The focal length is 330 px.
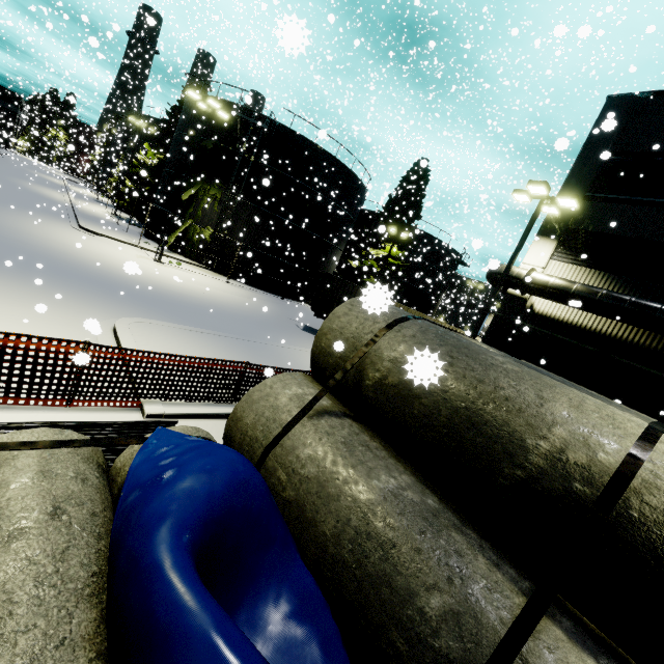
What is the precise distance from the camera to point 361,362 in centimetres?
510

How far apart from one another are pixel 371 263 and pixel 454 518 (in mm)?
31717

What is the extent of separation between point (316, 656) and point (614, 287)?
52.8 ft

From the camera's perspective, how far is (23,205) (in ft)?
68.9

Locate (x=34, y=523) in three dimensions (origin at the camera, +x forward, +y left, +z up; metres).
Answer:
(1.94, 1.74, -1.12)

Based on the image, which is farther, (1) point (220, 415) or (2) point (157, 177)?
(2) point (157, 177)

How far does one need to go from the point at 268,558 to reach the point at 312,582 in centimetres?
33

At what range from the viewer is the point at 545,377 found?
4.17 m

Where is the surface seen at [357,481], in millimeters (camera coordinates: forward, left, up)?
(3928, -301, -1774)

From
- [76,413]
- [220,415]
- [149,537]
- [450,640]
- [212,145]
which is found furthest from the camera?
[212,145]

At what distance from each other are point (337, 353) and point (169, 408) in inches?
145

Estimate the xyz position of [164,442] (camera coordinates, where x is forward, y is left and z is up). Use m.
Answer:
(2.92, 1.47, -0.97)

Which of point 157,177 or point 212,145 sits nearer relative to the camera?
point 212,145

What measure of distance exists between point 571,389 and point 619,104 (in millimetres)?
16675

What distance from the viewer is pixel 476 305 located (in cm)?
7869

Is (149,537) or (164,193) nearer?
(149,537)

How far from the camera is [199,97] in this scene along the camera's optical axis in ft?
62.0

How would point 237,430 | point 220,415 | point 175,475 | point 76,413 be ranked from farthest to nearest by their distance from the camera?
point 220,415 > point 76,413 > point 237,430 > point 175,475

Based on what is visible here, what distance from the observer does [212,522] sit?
189 centimetres

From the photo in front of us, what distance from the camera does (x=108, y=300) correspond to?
11531 mm

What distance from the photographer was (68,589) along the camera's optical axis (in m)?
1.73

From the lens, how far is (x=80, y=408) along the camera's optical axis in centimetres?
576

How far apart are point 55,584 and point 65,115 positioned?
107350 mm
